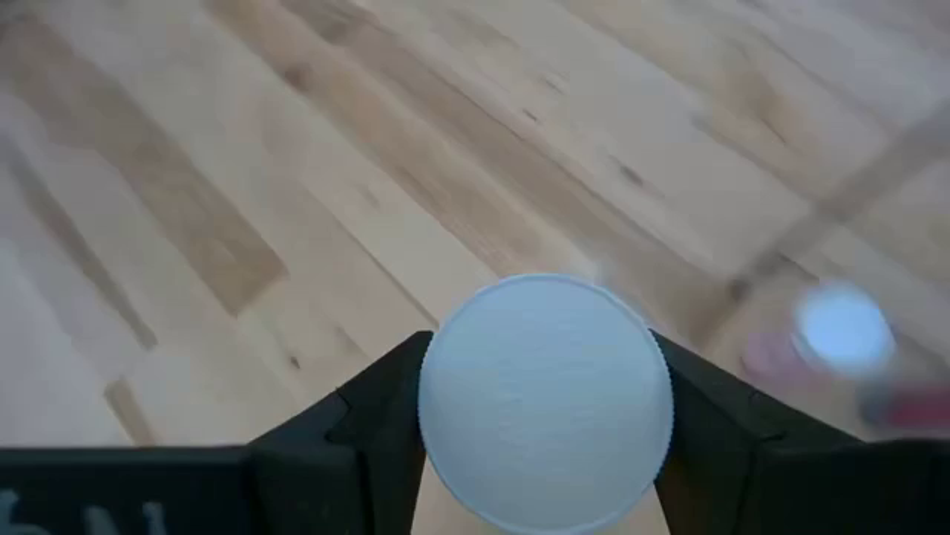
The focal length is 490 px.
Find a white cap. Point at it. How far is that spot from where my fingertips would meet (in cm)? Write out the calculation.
Where the fingertips would meet: pixel (529, 352), depth ≈ 10.9 cm
White cap: pixel (545, 394), depth ≈ 8.2 cm
Ahead = object depth − fingertip depth = 8.2 − 10.9 = -2.7 cm
Right of the fingertips ≈ 0.0 cm
Down from the fingertips ≈ 0.3 cm
Straight-line distance = √(ahead² + right² + down²) = √((-2.7)² + 0.0² + 0.3²) = 2.7 cm
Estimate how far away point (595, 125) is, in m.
0.319
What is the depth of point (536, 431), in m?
0.080
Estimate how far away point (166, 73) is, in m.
0.379
